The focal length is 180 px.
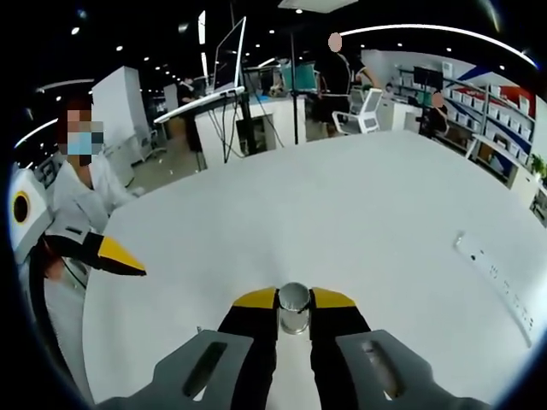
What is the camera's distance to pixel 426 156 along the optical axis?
0.411 metres

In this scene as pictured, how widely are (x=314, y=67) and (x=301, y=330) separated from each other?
1789 mm

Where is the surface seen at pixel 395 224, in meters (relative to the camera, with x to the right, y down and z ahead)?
(0.155, 0.022, 0.220)

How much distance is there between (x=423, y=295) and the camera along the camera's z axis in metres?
0.132

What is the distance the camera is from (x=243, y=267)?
0.622 ft

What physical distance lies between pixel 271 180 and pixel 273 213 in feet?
0.311

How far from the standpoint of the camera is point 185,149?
299.5cm

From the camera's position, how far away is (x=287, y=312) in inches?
3.88

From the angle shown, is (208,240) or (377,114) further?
(377,114)

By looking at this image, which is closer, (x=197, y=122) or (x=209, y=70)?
(x=197, y=122)

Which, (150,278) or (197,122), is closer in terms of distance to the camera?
(150,278)

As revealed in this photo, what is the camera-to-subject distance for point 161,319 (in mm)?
133

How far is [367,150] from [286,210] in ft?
1.051

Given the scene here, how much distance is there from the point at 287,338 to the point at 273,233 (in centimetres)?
13.1

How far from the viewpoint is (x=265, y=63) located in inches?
122.94

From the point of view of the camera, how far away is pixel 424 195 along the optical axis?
0.266m

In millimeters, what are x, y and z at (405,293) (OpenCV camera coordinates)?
(125, 88, 141)

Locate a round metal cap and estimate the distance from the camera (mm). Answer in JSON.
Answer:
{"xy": [294, 301], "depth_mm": 100}
